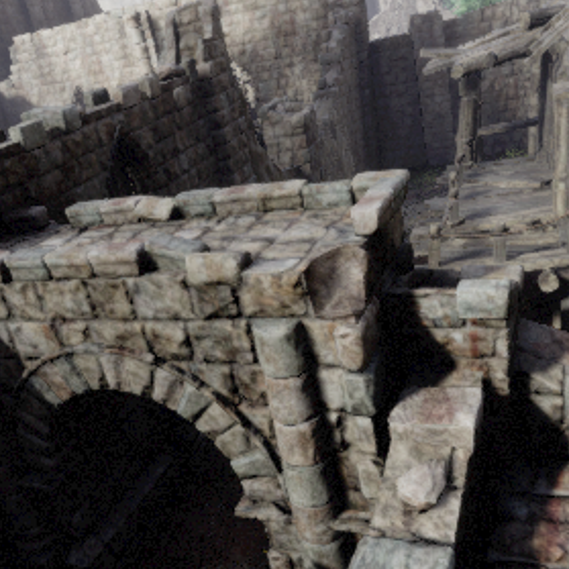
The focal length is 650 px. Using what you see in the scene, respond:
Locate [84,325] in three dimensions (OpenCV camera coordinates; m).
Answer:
(-2.14, 0.46, 6.95)

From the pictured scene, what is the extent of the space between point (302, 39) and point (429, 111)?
6371mm

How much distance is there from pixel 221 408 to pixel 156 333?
1028 millimetres

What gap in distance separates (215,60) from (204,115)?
4.06ft

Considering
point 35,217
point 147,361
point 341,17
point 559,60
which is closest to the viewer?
point 147,361

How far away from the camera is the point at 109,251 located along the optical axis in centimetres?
639

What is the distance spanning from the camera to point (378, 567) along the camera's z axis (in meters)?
4.92

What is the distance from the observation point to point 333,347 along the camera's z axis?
19.4 feet

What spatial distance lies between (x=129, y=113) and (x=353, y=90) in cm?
1744

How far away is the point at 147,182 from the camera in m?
13.2

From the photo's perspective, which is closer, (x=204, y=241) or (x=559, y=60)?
(x=204, y=241)

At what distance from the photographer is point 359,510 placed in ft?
21.7

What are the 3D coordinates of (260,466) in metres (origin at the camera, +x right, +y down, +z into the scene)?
(-0.26, 1.96, 6.83)

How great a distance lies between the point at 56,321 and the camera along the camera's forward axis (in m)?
7.09

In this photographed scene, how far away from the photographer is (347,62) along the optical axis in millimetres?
27367

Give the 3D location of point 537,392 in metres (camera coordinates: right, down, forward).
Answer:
(2.55, 1.11, 6.54)

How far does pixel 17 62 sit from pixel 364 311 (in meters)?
33.7

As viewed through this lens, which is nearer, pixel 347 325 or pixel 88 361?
pixel 347 325

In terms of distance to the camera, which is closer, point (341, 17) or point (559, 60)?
point (559, 60)

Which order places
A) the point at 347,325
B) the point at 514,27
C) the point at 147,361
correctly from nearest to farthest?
1. the point at 347,325
2. the point at 147,361
3. the point at 514,27

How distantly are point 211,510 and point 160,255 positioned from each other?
5.58 meters

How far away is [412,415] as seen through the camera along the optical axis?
5894mm

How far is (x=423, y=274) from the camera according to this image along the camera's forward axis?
24.2ft
